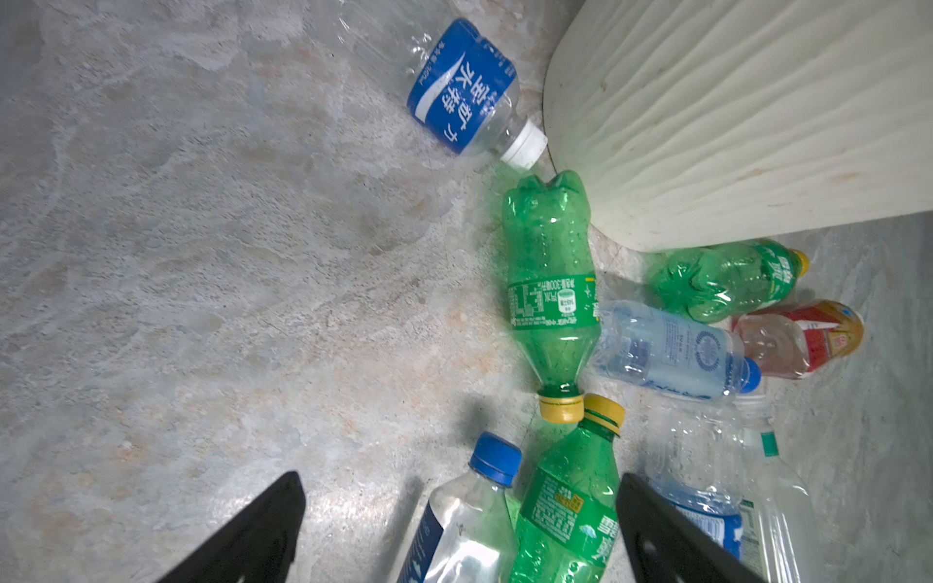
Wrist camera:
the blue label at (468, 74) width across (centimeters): 4.6
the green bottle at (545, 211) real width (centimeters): 5.7
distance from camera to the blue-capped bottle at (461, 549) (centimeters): 18.7
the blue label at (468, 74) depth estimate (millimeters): 194
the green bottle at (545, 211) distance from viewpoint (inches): 8.4
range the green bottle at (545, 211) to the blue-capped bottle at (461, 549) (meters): 0.197
